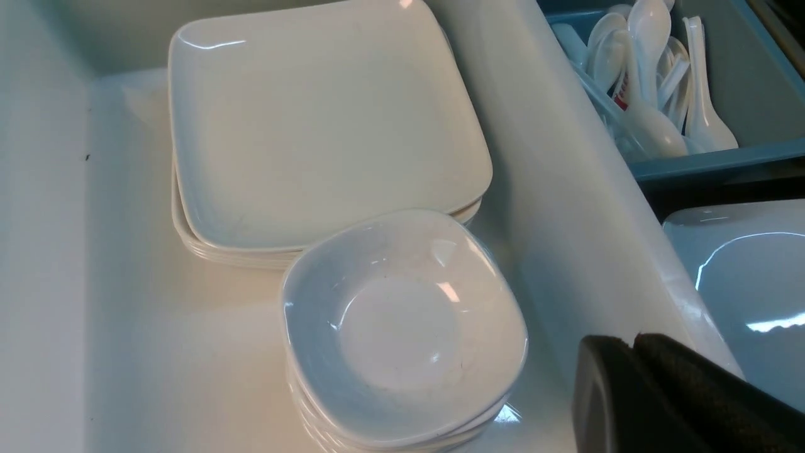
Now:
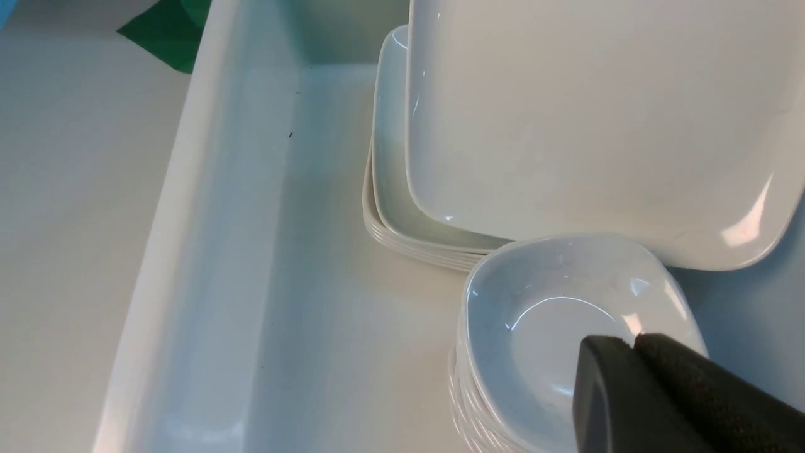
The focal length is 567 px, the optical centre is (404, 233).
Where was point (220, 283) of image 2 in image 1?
[10, 345]
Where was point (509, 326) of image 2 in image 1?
[335, 324]
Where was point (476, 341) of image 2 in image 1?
[298, 346]
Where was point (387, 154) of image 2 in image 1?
[190, 164]
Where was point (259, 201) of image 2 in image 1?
[52, 241]
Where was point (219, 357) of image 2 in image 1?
[29, 425]
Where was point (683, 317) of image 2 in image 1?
[493, 273]
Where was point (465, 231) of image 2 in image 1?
[287, 230]
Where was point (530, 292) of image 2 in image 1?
[350, 282]
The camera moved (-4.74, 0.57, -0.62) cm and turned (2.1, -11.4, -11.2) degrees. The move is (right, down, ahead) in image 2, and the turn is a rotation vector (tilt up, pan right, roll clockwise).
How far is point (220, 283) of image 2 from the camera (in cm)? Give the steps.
In image 1: (10, 345)
Lens distortion: small
Without the rotation = (10, 345) rotated by (-2.1, 11.4, 11.2) degrees = (143, 293)
Disparity in x = 143 - 220 = -77 px
Pixels from centre = 143 - 404 = -261 px
Depth = (focal length × move right - pixels from centre × move ahead) / disparity = (567 × (-4.74) - (-261) × (-0.62)) / (-77) = (-2687.58 - 161.82) / (-77) = -2849.4 / (-77) = 37.0 cm
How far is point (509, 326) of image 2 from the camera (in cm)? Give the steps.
In image 1: (335, 324)
Lens distortion: small
Without the rotation = (335, 324) rotated by (-2.1, 11.4, 11.2) degrees = (429, 340)
Disparity in x = 429 - 509 = -80 px
Pixels from centre = 429 - 404 = 25 px
Depth = (focal length × move right - pixels from centre × move ahead) / disparity = (567 × (-4.74) - 25 × (-0.62)) / (-80) = (-2687.58 - (-15.5)) / (-80) = -2672.08 / (-80) = 33.4 cm
